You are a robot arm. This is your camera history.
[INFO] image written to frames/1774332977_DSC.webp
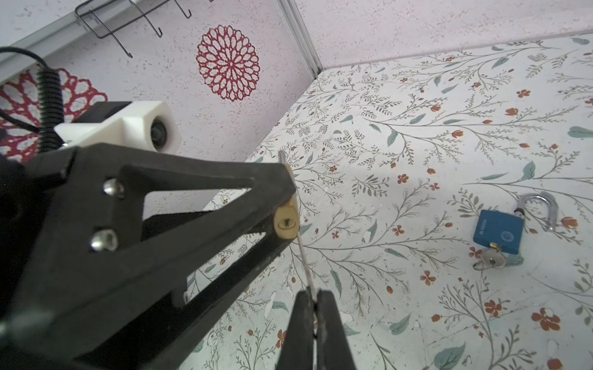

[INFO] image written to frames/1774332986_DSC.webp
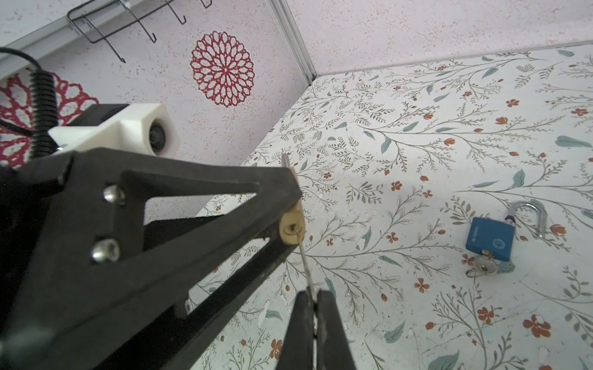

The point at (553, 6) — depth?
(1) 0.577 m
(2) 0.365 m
2

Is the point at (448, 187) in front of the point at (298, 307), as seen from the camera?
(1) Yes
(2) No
2

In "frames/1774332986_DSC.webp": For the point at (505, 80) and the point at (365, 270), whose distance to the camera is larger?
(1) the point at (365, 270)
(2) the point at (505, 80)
2

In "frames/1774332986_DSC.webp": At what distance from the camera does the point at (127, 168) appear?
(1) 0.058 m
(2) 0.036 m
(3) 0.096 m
3

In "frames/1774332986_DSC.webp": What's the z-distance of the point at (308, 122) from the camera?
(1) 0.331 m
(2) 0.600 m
2

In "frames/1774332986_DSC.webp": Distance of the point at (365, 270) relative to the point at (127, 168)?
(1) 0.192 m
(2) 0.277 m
2

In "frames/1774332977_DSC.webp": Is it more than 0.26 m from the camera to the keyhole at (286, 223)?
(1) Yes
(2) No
2

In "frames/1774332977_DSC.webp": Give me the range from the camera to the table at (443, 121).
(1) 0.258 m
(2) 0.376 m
2

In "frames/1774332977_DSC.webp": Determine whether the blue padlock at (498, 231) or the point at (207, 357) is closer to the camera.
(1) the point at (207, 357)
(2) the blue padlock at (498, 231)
2

